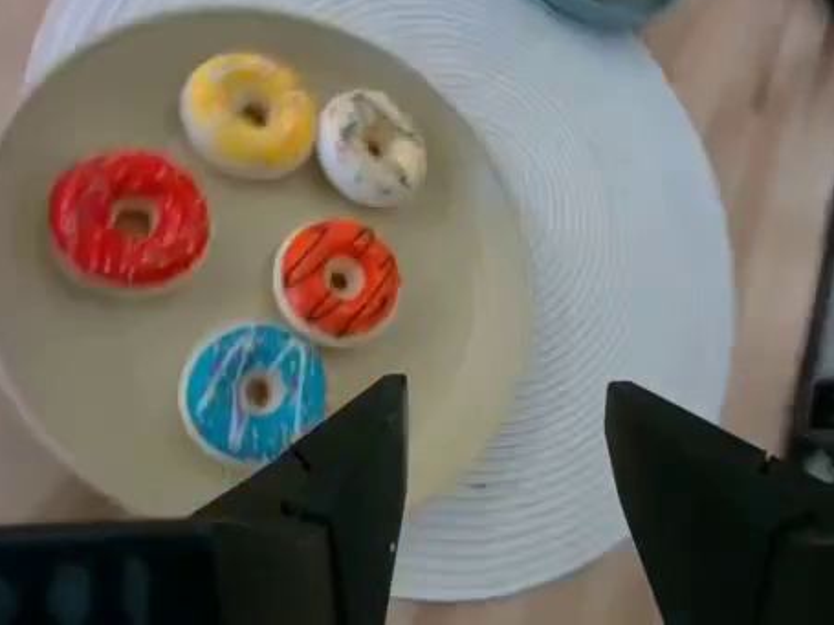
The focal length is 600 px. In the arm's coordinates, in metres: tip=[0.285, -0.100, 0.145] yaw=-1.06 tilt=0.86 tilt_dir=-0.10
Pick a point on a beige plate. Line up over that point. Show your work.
Beige plate: at (72, 387)
Where the gripper would land: (281, 453)
Error right in the image ≈ -0.069 m
Error up in the image ≈ 0.016 m
Image right, in the arm's axes = (cos(yaw), sin(yaw)) = (cos(-1.06), sin(-1.06)) = (0.489, -0.872)
Image up, in the arm's axes = (-sin(yaw), cos(yaw)) = (0.872, 0.489)
Move = error right × image right + error up × image up = -0.069 × (0.489, -0.872) + 0.016 × (0.872, 0.489) = (-0.020, 0.068) m
Target = tip + move = (0.285, -0.100) + (-0.020, 0.068) = (0.265, -0.032) m
Length of the move = √((-0.020)² + 0.068²) = 0.071 m
Already lined up (within 0.02 m)? 0.071 ≥ 0.02, so no
